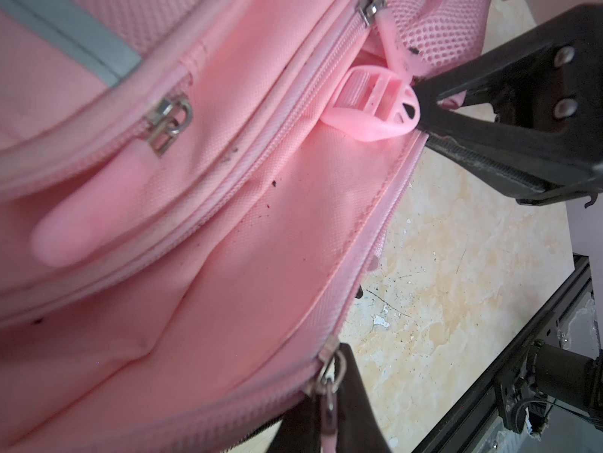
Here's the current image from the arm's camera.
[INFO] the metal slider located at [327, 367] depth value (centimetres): 8
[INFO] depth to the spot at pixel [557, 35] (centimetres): 9
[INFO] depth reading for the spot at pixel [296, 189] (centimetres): 11
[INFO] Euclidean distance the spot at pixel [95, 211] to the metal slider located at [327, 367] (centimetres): 8
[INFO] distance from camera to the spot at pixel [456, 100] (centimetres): 11
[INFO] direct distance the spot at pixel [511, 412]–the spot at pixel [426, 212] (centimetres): 29
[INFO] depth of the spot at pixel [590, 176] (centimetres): 9
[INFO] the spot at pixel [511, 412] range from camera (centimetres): 32
